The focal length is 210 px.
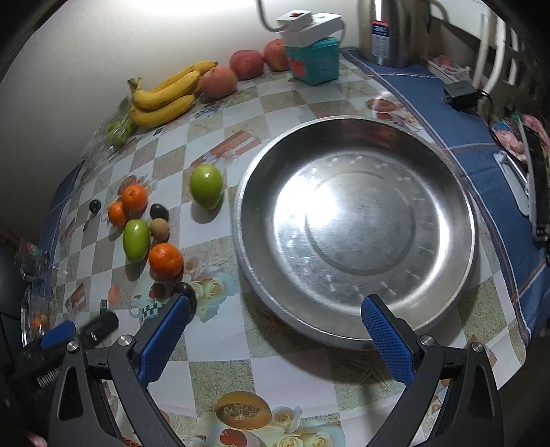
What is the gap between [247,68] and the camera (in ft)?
1.058

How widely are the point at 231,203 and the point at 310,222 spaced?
0.090 m

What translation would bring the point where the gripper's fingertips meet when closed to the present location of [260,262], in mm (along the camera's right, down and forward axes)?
(-13, -15, 44)

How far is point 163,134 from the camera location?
33.0 centimetres

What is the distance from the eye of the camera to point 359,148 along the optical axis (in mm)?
219

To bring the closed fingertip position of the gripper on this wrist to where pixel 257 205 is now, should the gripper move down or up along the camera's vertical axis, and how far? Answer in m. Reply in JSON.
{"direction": "up", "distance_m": 0.067}

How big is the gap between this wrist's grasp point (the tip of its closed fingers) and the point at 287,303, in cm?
2.9

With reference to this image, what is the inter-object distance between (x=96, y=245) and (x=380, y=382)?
1.423 feet

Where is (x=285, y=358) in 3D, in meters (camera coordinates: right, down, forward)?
(0.010, 0.103, 0.156)

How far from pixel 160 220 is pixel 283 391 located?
220mm

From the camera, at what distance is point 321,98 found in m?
0.276

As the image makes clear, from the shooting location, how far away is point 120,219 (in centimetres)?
24.4

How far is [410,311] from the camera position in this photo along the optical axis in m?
0.140

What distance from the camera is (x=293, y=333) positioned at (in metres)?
0.164

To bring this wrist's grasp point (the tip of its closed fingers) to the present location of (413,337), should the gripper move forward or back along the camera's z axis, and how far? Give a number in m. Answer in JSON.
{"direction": "back", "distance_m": 0.064}

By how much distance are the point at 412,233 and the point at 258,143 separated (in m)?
0.211

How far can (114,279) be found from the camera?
0.755ft

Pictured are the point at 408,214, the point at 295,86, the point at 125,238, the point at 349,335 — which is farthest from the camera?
the point at 295,86

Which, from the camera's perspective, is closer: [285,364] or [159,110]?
[285,364]

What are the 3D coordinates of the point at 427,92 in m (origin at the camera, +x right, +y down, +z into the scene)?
(0.294, -0.275, 0.249)

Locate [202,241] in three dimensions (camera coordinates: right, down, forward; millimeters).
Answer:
(-77, 5, 220)

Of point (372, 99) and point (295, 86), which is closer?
point (372, 99)

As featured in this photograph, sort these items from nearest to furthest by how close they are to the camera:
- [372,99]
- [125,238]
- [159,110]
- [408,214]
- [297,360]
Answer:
[297,360], [408,214], [125,238], [372,99], [159,110]

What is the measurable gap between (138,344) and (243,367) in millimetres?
123

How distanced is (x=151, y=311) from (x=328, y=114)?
34.0 cm

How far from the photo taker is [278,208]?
21.1cm
